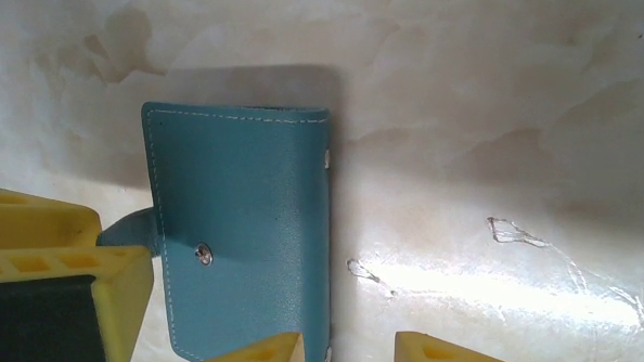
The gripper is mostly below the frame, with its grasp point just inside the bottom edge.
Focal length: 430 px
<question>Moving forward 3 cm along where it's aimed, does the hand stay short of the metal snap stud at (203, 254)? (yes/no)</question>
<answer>yes</answer>
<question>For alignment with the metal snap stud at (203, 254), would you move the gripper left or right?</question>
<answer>left</answer>
